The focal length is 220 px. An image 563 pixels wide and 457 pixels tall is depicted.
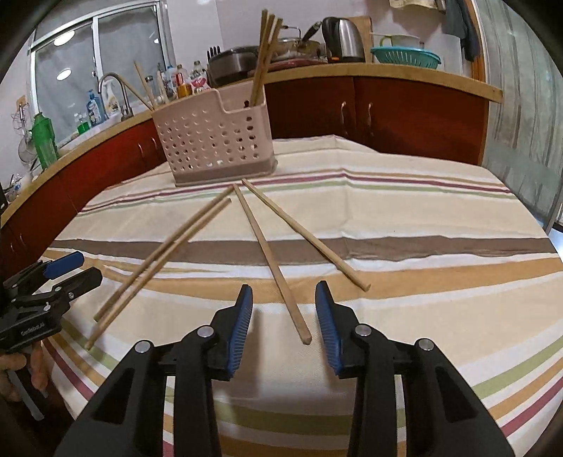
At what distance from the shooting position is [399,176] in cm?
26.5

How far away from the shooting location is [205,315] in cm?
14.5

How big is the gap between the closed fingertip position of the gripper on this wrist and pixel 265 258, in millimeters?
58

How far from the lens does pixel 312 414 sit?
8.6 centimetres

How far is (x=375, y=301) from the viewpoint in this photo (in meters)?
0.133

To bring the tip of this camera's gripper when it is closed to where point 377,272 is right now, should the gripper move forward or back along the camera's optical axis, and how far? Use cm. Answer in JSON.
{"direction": "forward", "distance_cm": 2.1}

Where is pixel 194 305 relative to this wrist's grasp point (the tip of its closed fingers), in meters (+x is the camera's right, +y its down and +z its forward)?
(-0.070, 0.017, 0.025)

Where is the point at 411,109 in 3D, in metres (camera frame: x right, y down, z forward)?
(0.335, -0.333, 0.415)

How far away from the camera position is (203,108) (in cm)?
24.8

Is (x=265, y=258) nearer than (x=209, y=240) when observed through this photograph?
Yes

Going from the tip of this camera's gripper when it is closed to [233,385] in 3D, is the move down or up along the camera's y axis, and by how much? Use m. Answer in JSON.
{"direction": "down", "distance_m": 0.051}

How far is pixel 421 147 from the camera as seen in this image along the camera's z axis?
46.1cm

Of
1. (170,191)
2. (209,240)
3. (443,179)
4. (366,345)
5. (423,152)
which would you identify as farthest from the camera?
(423,152)

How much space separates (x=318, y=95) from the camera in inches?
22.00

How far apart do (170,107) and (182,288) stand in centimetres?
26.2

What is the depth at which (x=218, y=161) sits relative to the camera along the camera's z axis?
0.307 metres

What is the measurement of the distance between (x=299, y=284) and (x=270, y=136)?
9.70 inches

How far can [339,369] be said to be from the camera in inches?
2.54

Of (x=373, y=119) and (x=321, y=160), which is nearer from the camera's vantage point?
(x=321, y=160)

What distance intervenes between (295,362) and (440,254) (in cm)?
14.6

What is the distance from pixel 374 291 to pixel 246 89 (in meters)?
0.322

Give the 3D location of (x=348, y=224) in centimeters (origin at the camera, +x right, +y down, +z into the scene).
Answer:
(6.3, -1.2, 19.8)

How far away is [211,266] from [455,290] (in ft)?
0.672

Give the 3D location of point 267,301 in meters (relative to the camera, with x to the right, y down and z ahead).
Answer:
(-0.010, 0.046, 0.149)

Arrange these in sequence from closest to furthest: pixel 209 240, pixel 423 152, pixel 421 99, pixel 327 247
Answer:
pixel 327 247
pixel 209 240
pixel 421 99
pixel 423 152

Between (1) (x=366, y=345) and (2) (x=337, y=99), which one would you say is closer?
(1) (x=366, y=345)

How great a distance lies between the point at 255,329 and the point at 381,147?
606 millimetres
